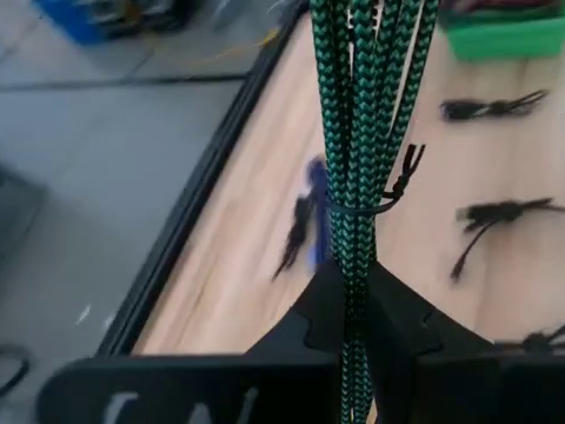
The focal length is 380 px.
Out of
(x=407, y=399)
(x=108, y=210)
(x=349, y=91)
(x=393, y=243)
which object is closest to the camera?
(x=407, y=399)

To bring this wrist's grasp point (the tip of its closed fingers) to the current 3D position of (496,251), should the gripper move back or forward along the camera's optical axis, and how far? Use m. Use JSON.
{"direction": "forward", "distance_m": 0.251}

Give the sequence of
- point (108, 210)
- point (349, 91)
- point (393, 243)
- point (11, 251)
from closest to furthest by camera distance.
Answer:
1. point (349, 91)
2. point (393, 243)
3. point (108, 210)
4. point (11, 251)

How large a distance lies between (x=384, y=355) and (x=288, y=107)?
565mm

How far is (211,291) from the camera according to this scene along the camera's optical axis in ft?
1.609

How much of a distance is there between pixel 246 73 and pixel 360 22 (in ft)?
7.633

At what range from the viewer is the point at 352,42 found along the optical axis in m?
0.082

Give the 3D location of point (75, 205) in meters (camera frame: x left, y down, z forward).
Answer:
(1.181, -0.037, 2.303)

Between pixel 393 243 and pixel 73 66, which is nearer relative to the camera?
pixel 393 243

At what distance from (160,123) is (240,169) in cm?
197.4

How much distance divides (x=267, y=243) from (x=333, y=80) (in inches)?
16.31

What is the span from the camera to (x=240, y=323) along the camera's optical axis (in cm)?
44.9

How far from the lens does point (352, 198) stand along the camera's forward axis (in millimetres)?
91

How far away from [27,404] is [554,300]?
2.022 m

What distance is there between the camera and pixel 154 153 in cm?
224.6

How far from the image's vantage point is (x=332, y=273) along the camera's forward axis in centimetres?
9.5

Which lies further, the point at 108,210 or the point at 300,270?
the point at 108,210

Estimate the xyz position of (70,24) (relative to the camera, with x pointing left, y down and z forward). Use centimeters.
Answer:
(176.2, -156.8, 334.7)

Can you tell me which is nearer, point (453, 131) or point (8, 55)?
point (453, 131)

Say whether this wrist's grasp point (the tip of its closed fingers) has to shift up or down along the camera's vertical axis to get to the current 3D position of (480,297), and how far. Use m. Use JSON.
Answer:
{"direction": "down", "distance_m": 0.061}

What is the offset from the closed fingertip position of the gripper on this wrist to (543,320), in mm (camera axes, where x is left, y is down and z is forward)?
(-209, 76, 205)

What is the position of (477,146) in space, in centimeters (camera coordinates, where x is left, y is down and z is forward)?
(-22.8, -7.7, 42.6)

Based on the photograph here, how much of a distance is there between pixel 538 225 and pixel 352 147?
357 millimetres

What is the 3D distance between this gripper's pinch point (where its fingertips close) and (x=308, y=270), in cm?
33.9

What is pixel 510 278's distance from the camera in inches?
13.44

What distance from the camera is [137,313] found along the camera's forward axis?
505 mm

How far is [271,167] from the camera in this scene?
1.819 ft
